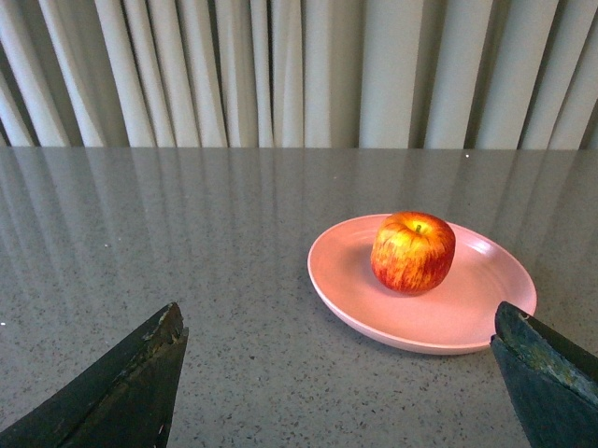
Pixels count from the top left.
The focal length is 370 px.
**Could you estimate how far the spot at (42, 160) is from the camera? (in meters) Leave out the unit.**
0.665

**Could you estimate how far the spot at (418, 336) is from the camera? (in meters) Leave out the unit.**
0.294

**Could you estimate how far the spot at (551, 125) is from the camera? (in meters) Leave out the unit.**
0.690

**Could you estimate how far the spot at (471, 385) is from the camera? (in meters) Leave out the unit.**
0.257

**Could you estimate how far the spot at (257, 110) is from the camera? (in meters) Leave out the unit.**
0.702

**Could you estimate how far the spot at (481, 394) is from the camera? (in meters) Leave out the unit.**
0.251

